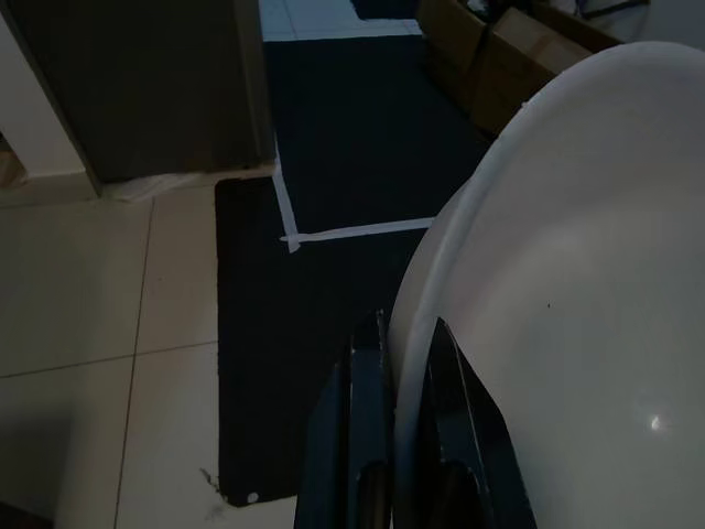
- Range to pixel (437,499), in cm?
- around 6.6 cm
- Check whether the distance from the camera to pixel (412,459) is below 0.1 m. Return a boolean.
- true
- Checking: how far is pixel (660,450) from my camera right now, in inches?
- around 4.9 in
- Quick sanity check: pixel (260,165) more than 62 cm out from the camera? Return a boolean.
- true
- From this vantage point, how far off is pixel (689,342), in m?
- around 0.132 m
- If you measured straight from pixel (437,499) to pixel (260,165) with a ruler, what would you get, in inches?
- around 48.1 in
